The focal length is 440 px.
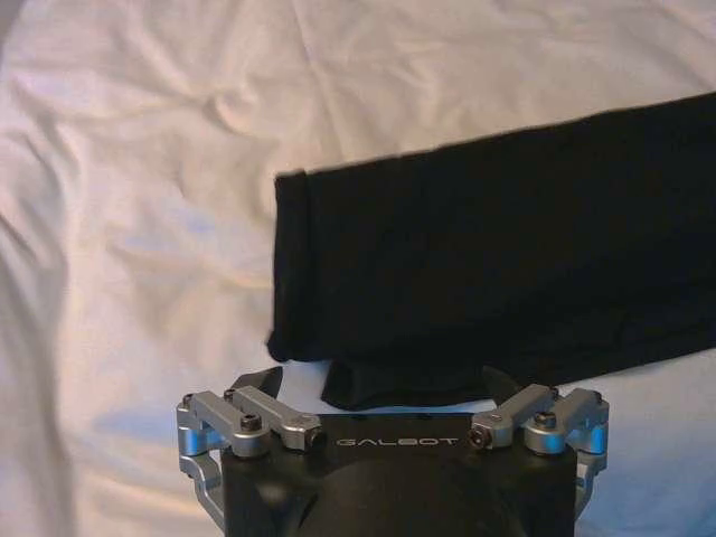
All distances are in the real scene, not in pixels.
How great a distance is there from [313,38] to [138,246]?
29.4 centimetres

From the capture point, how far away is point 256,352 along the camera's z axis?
28.8 centimetres

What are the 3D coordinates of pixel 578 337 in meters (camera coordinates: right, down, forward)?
(0.141, 0.041, 0.286)

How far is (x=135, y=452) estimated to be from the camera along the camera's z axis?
26.6cm

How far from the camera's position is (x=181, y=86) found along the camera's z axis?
0.443 metres

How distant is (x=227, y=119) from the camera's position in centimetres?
40.5

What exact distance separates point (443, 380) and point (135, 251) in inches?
9.70

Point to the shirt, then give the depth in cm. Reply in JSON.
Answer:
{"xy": [493, 270], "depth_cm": 29.2}

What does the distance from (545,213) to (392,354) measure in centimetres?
15.0

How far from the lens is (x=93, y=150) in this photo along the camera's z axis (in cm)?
39.8

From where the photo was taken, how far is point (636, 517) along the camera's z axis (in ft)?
0.849

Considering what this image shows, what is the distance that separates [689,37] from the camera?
443mm

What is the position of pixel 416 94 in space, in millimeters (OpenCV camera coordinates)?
(51, -170, 413)

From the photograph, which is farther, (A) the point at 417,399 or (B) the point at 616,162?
(B) the point at 616,162

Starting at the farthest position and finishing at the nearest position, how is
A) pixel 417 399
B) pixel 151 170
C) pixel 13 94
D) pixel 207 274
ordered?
1. pixel 13 94
2. pixel 151 170
3. pixel 207 274
4. pixel 417 399

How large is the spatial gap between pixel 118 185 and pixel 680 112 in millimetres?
462

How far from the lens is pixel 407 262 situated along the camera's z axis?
0.981 feet

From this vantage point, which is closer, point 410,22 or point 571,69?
point 571,69
